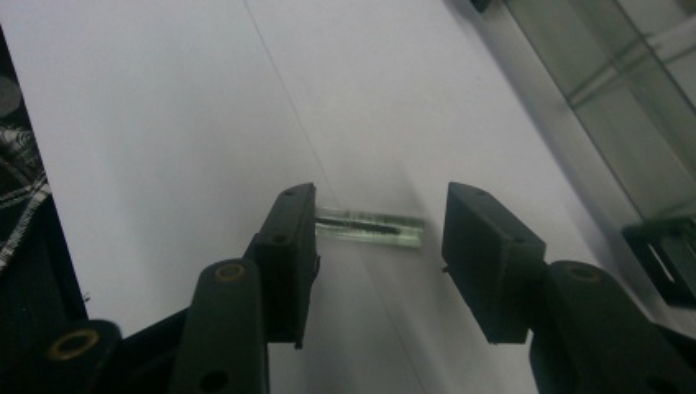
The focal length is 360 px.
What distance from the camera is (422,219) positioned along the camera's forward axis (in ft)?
0.42

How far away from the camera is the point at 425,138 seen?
13.3cm

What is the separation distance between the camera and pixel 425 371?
0.12 meters

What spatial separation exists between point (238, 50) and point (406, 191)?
90mm

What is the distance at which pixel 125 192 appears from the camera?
14.4 cm

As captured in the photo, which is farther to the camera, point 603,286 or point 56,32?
point 56,32

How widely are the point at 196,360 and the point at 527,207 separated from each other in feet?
0.38

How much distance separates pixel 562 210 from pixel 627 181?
0.02m

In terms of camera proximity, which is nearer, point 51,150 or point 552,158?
point 552,158

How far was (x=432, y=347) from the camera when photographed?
0.404 feet

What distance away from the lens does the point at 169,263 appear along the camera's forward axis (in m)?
0.14

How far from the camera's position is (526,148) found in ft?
0.42

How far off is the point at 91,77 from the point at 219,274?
0.14 meters

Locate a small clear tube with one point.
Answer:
(370, 225)

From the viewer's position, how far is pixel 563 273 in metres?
0.07

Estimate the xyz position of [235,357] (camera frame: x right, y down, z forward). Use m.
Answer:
(-0.016, 0.022, 0.050)

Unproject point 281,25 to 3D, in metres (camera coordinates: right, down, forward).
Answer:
(-0.027, -0.070, 0.146)

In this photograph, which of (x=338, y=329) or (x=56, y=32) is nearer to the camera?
(x=338, y=329)
